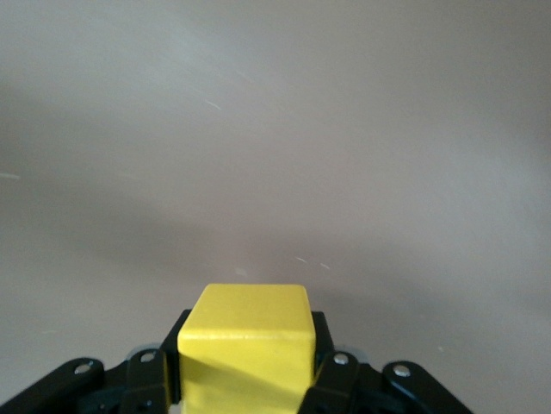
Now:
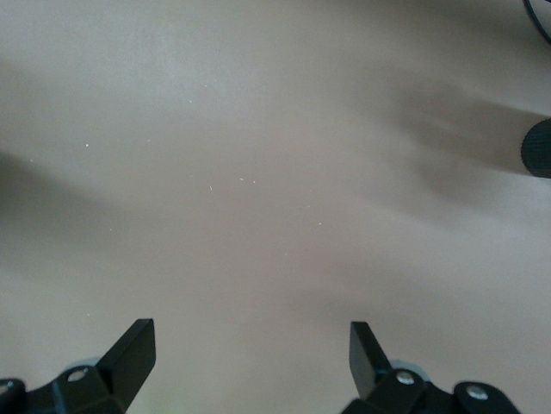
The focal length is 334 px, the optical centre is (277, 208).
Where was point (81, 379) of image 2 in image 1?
on the gripper
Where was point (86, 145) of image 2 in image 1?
[2, 172]
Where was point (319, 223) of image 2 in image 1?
[441, 348]
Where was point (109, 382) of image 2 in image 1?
on the gripper
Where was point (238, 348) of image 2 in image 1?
out of view
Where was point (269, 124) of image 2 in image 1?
[366, 157]
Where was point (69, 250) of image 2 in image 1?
out of view
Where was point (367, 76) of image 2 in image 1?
out of view
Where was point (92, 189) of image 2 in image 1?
[11, 256]
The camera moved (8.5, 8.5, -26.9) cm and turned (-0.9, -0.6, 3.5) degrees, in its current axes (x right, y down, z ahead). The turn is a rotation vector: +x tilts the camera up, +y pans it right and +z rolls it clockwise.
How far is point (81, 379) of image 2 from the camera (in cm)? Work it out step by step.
Match in image 1: it moves with the camera, so can't triangulate
Depth ≈ 10.5 cm
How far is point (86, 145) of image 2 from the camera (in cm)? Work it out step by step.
Match in image 1: (2, 172)
Lens distortion: small
Without the rotation = (2, 172) rotated by (0.9, 0.6, -3.5) degrees = (6, 184)
Parallax in x = 6 − 86 = -80 px
Pixels from centre = 6 − 277 = -271 px
Depth = (focal length × move right − pixels from centre × move ahead) ÷ parallax = (334 × 8.5 − (-271) × (-26.9)) ÷ (-80) = (2839 − 7289.9) ÷ (-80) = -4450.9 ÷ (-80) = 55.6 cm
